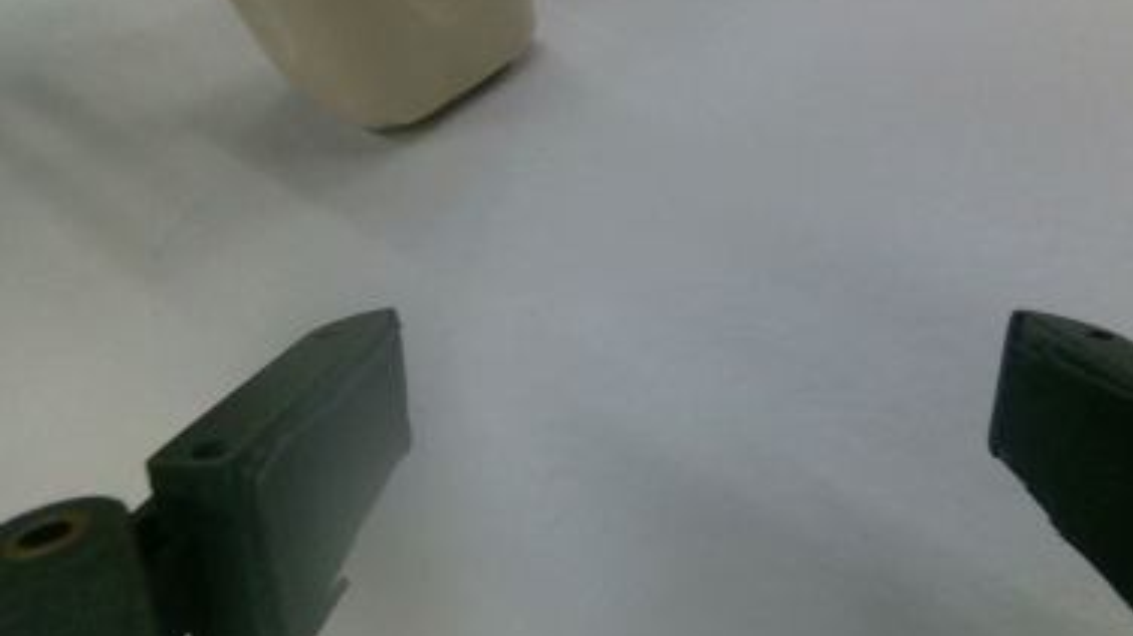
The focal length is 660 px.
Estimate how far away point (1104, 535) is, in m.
0.067
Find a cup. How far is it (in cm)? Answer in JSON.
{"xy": [393, 7], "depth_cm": 18.8}
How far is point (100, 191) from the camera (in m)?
0.221
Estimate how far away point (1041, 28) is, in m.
0.220
